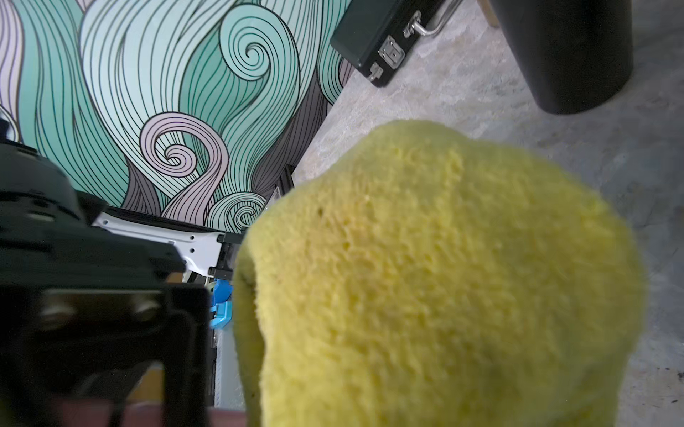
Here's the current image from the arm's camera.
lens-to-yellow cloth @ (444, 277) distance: 0.048 m
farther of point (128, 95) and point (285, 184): point (285, 184)
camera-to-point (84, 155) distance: 0.522 m
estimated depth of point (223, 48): 0.494 m
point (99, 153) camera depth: 0.527 m
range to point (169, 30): 0.451 m
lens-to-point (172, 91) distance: 0.509 m
